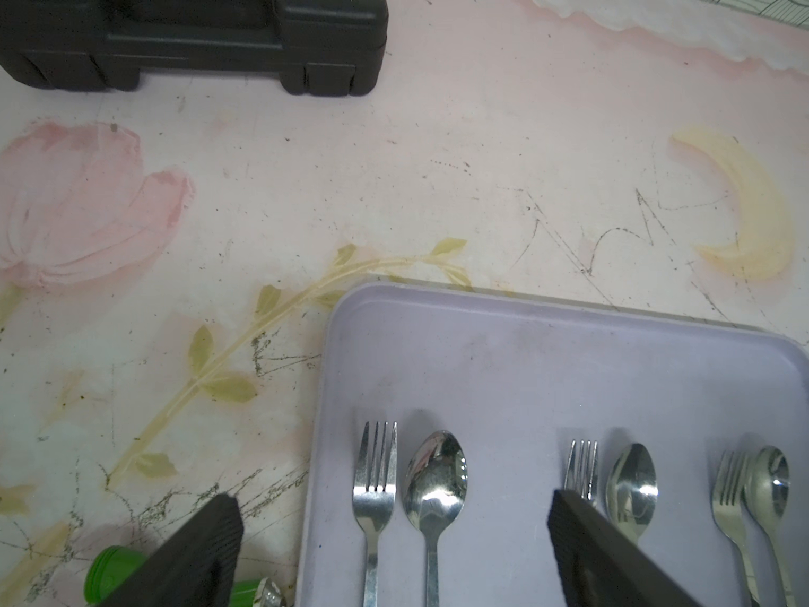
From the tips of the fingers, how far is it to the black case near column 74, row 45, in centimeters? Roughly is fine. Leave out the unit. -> 29
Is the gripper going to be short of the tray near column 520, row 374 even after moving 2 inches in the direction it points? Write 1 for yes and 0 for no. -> 1
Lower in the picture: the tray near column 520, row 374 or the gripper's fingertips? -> the gripper's fingertips
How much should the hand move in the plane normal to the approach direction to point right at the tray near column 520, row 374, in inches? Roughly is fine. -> right by 3, then down by 2
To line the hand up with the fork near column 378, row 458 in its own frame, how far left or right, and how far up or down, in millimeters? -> left by 10, then down by 74
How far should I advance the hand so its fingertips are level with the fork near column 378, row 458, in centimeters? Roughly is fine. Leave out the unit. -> 8
